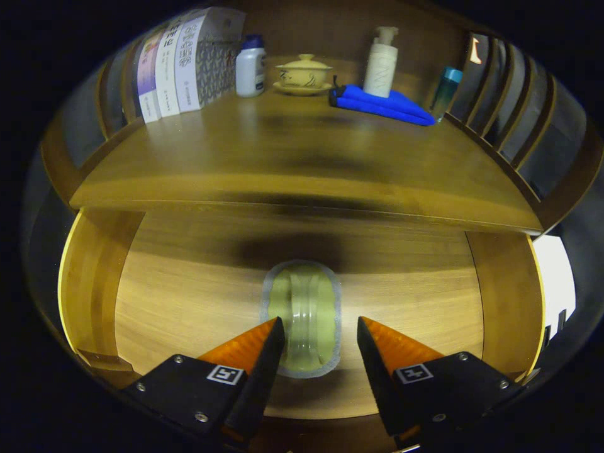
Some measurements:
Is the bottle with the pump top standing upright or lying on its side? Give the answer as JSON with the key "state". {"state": "upright"}
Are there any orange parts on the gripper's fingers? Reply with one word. Yes
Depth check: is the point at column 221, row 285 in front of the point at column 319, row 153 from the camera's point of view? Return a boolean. False
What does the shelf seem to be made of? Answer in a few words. Varnished brown wood
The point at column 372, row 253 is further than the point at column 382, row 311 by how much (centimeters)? 3.8 centimeters.
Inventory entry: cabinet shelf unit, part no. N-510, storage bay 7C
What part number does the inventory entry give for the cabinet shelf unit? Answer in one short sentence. The part number is N-510.
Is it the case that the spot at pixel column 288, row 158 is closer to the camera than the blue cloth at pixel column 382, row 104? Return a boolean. True
